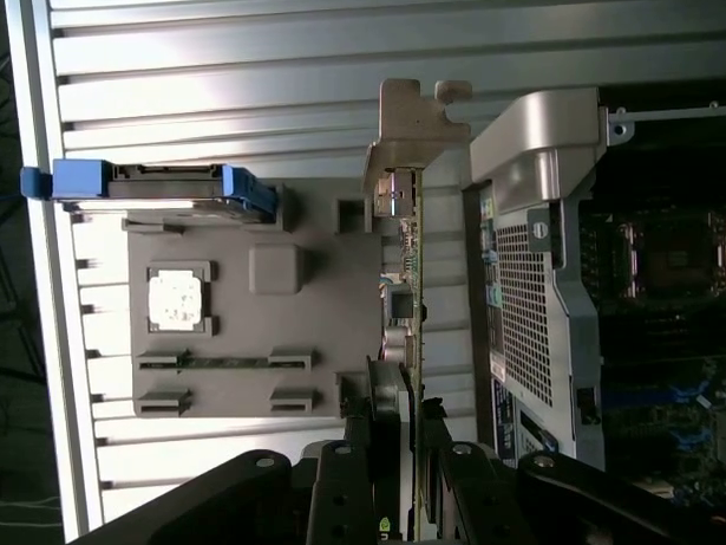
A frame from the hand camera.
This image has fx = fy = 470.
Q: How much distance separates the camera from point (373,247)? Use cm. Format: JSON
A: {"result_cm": 40.4}
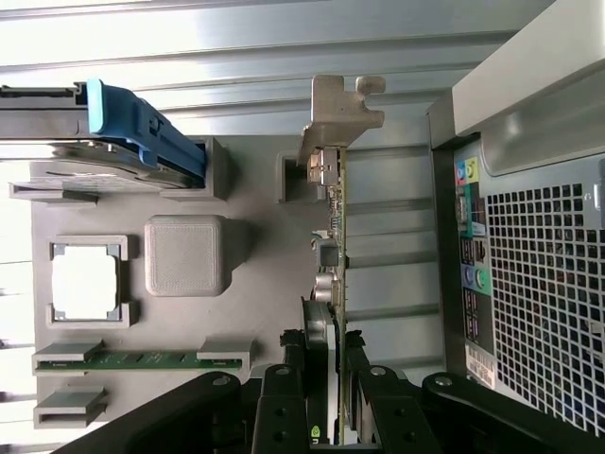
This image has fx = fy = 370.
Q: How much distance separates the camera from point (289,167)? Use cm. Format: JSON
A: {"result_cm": 25.0}
